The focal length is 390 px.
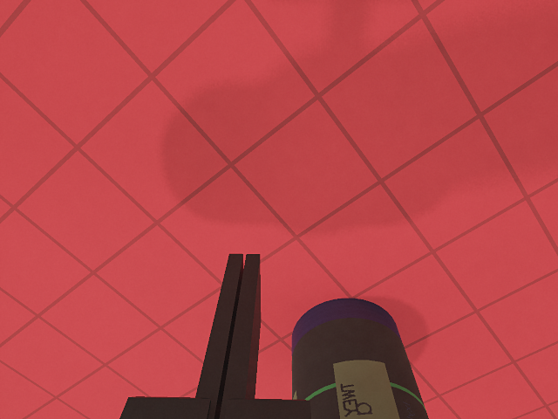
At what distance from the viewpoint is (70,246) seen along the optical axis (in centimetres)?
19.5

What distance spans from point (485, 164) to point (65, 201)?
191 mm

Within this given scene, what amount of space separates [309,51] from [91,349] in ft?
0.658

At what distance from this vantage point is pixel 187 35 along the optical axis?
150 mm

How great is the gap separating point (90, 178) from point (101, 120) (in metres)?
0.028

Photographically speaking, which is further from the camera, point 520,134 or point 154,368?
point 154,368

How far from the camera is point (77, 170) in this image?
176mm

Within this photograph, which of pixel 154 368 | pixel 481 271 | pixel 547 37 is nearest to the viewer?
pixel 547 37

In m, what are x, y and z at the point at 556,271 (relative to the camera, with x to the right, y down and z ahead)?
(0.139, 0.031, 0.196)

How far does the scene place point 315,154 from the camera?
171 mm

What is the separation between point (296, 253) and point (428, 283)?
7.0 cm

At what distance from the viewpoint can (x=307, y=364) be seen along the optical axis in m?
0.181

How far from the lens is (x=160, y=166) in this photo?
0.175 m

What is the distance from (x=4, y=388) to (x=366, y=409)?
0.746 ft

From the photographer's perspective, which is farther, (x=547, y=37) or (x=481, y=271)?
(x=481, y=271)

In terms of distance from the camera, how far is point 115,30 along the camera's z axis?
0.150 m

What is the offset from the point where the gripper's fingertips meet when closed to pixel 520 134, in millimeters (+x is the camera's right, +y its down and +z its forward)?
(111, -54, 51)

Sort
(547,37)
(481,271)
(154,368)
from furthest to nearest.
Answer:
(154,368) > (481,271) > (547,37)

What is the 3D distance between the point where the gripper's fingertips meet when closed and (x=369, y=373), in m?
0.082

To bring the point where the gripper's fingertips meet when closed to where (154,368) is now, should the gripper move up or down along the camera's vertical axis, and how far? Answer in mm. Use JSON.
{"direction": "down", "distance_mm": 72}

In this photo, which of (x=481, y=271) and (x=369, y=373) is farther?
(x=481, y=271)

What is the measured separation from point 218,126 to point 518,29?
121 millimetres

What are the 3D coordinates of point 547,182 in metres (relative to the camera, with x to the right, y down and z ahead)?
(0.119, -0.012, 0.175)

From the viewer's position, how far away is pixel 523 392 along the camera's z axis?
0.237 metres

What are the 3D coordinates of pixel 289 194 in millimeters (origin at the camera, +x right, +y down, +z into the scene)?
(5, -7, 180)

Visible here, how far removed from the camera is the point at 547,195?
0.177 m
